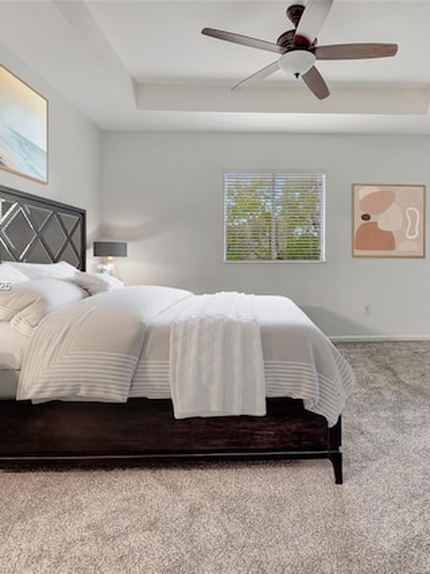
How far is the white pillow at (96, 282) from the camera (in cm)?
268.2
